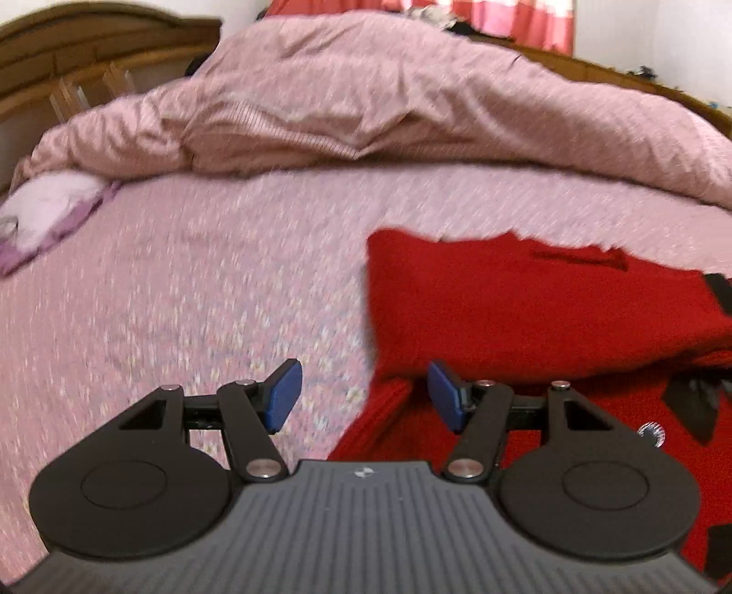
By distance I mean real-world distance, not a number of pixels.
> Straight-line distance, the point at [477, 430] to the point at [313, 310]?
20.9 cm.
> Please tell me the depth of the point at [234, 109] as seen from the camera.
47.4 cm.
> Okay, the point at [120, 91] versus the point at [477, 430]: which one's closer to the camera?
The point at [477, 430].
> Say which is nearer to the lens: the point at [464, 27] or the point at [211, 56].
The point at [211, 56].
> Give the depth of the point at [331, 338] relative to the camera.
24.6 cm.
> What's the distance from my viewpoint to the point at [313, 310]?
27.1 cm.
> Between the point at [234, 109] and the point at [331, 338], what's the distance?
44.0 cm.
